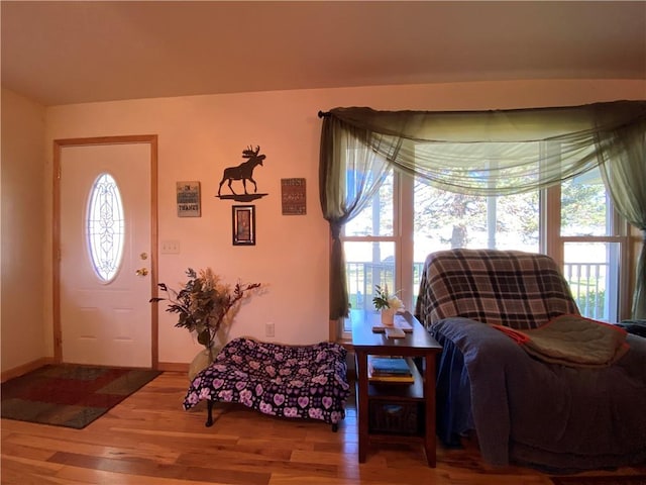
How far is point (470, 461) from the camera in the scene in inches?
51.5

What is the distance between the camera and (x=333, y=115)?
6.55ft

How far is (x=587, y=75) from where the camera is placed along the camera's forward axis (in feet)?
6.35

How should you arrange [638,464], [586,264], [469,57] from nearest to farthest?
[638,464], [469,57], [586,264]

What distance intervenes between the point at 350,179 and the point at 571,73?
71.0 inches

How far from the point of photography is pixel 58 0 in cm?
132

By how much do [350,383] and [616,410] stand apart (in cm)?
143

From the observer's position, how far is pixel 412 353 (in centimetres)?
125

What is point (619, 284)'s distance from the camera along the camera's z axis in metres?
2.02

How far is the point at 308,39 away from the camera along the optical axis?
1.58m

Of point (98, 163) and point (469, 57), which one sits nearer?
point (469, 57)

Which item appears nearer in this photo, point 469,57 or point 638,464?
point 638,464

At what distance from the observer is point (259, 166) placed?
2.14m

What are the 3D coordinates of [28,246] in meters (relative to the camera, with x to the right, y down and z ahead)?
(-2.55, 0.03, 2.23)

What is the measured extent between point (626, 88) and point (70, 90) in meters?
4.39

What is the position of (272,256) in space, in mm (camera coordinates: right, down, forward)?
(-426, 114, 2156)

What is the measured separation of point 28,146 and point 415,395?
3.54m

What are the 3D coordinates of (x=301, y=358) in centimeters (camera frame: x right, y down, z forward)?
(-16, 86, 192)

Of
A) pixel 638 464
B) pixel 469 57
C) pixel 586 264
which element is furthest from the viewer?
pixel 586 264

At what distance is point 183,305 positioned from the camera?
6.63 feet

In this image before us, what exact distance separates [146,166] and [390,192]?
2.11 meters

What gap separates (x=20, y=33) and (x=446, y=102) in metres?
2.83
